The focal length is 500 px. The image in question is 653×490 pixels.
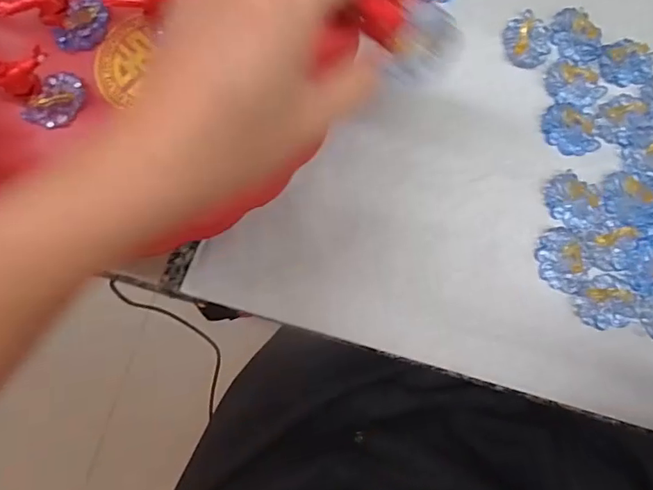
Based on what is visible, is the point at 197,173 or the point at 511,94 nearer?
the point at 197,173

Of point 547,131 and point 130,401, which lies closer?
point 547,131

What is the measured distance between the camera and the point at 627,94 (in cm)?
28.9

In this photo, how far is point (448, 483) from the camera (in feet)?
1.161

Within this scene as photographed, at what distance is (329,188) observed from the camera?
0.300 metres

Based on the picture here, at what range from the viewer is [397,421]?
1.191 feet

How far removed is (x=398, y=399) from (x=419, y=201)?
0.156 meters

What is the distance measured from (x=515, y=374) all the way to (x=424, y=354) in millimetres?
55

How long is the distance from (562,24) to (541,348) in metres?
0.207

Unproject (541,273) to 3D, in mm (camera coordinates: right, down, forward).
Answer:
(131, 17, 289)

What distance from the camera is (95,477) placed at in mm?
1066

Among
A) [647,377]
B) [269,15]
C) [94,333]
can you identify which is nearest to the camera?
[269,15]

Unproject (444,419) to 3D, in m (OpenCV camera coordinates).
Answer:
(0.089, 0.127, 0.369)

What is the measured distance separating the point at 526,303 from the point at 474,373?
0.170 ft

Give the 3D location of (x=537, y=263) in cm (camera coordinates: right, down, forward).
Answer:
(12.9, 1.1, 29.0)

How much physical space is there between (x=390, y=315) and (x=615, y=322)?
13.3 centimetres

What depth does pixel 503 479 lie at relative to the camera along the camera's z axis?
362 mm

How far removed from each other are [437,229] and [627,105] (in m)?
0.145

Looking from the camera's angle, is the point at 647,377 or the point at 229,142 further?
the point at 647,377

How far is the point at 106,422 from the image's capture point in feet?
3.507

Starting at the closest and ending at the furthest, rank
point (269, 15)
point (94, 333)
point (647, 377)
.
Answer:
point (269, 15) → point (647, 377) → point (94, 333)

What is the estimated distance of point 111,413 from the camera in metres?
1.070

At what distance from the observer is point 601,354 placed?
0.928 feet
